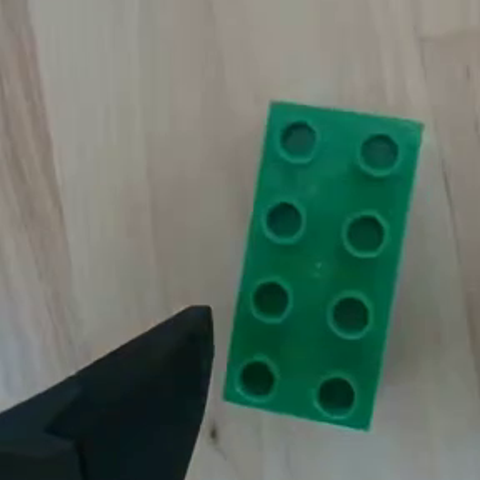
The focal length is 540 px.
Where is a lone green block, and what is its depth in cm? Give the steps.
Pixel: (320, 265)
Edge pixels: (295, 415), (347, 110)
Apparent size = sqrt((347 - 295)**2 + (415 - 110)**2) = 309 px
Real size ~ 6.1 cm
Depth = focal length * real size / apparent size = 540 * 6.1 / 309 = 10.7 cm
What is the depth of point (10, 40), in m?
0.139
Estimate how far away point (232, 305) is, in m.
0.135
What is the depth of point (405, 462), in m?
0.130
